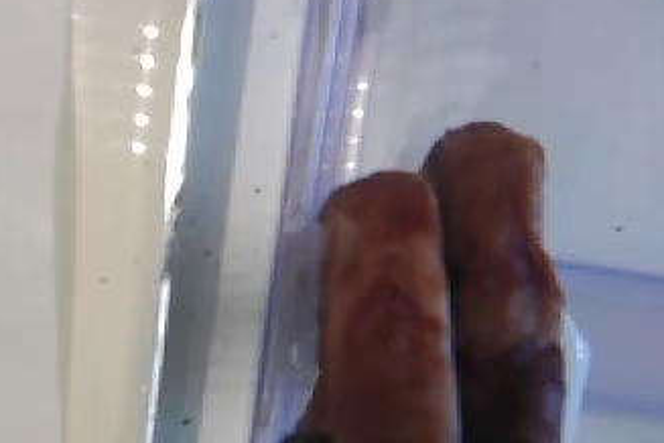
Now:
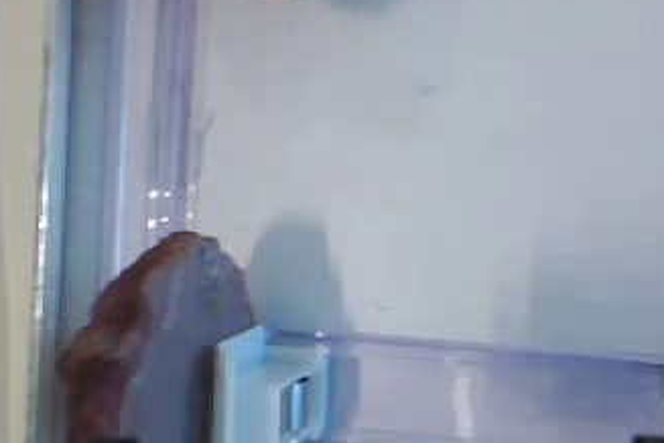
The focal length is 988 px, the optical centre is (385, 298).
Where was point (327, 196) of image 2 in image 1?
[585, 69]
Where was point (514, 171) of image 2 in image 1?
out of view
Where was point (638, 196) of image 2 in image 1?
out of view
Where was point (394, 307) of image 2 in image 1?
[650, 229]
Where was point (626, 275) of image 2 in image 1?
out of view
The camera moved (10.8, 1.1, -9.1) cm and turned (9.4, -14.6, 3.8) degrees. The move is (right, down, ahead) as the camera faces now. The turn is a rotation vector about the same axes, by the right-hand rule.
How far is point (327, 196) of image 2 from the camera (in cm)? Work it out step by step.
Match in image 1: (585, 69)
Lens distortion: small
With the camera's turn undone = (585, 69) rotated by (-9.4, 14.6, -3.8) degrees = (847, 201)
Shift in x = 847 − 327 = 520 px
Pixels from centre = 847 − 385 = 462 px
Depth = (focal length × move right − pixels from centre × move ahead) ÷ shift = (988 × 10.8 − 462 × (-9.1)) ÷ 520 = (10670.4 − (-4204.2)) ÷ 520 = 14874.6 ÷ 520 = 28.6 cm
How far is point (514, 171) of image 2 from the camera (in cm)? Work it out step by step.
Match in image 1: out of view, so can't triangulate
Depth ≈ 27.7 cm
